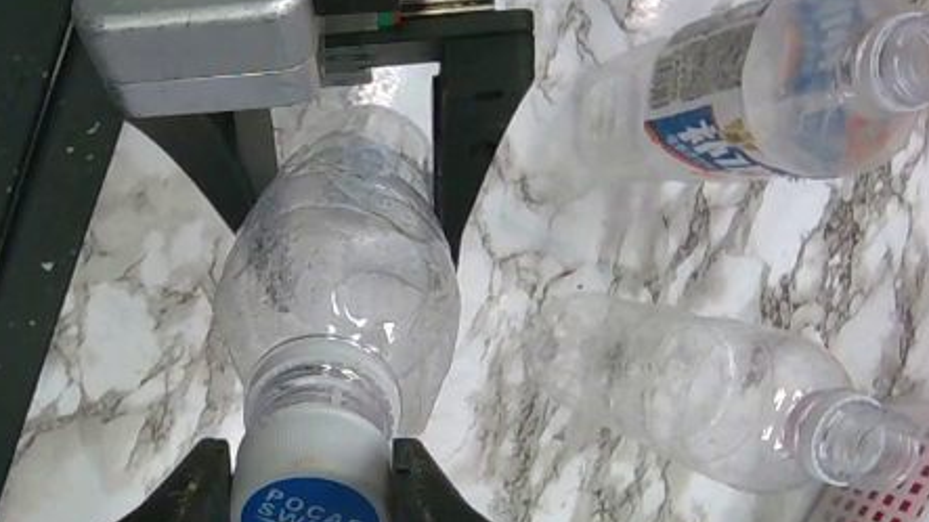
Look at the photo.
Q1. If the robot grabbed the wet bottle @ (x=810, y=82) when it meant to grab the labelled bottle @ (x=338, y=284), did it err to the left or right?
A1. Right.

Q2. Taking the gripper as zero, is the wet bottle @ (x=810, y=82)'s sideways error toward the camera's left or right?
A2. Right.

